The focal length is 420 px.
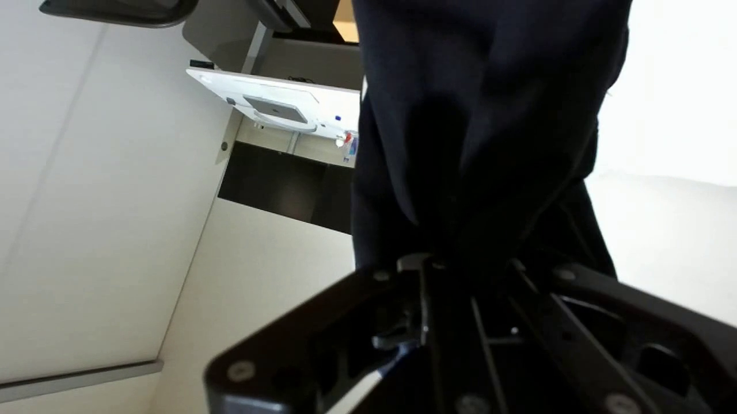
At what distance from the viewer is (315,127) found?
100.21 inches

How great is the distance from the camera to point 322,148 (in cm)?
275.4

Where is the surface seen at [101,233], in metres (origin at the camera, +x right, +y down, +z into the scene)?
(-1.403, 0.131, 2.194)

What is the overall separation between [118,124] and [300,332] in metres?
2.520

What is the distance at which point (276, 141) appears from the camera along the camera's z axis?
2.869m

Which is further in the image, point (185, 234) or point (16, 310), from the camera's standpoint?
point (185, 234)

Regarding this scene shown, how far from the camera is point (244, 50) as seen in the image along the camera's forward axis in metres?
2.930

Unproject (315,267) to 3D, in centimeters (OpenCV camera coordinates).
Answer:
(-33.5, 35.6, 253.9)

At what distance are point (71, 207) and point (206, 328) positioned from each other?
105.1cm

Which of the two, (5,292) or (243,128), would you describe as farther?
(243,128)

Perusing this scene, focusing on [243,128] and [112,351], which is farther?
[243,128]

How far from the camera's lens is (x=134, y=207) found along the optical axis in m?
2.346

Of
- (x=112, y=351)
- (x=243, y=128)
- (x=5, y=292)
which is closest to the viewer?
(x=5, y=292)

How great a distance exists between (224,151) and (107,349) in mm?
1382

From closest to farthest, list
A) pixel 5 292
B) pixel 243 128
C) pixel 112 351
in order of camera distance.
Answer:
pixel 5 292
pixel 112 351
pixel 243 128

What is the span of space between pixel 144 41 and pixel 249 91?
62.1 centimetres

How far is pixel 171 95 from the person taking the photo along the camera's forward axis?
246.3cm

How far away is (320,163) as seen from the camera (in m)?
2.738

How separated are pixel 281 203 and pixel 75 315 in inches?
48.62

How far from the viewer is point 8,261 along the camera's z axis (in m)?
1.838

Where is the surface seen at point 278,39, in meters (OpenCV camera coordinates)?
(-0.657, -1.204, 2.999)

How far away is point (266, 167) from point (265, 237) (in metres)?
0.486

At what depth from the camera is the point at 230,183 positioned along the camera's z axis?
2915 mm
